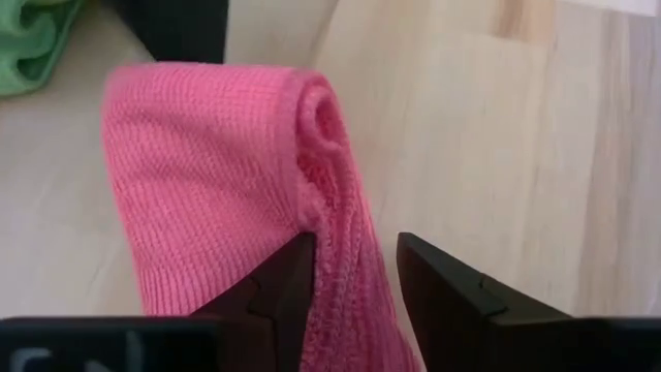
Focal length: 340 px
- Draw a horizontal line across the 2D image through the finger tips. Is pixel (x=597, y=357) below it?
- Yes.
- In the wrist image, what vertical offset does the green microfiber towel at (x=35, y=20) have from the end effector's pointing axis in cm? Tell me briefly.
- Roughly 7 centimetres up.
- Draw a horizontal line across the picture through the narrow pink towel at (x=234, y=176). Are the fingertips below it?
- Yes.
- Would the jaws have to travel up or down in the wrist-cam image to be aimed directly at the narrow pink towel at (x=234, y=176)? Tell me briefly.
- Move up in the image.
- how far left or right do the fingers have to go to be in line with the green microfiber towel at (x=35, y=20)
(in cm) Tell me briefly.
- That's 13 centimetres to the left.
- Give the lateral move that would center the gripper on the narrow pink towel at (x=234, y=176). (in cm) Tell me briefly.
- That's 4 centimetres to the left.
